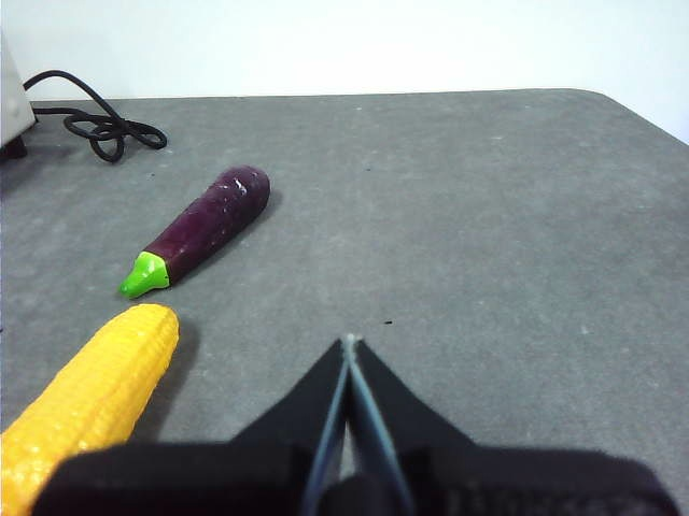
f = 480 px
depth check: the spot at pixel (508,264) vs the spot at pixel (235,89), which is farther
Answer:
The spot at pixel (235,89)
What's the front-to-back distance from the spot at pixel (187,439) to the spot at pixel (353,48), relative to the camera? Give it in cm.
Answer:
45.7 centimeters
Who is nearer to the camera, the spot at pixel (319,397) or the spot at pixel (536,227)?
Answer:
The spot at pixel (319,397)
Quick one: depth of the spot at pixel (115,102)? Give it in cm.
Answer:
70.3 centimeters
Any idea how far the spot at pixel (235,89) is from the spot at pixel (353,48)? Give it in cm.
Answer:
18.4 centimeters
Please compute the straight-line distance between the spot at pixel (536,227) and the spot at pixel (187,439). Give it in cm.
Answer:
31.0 centimeters
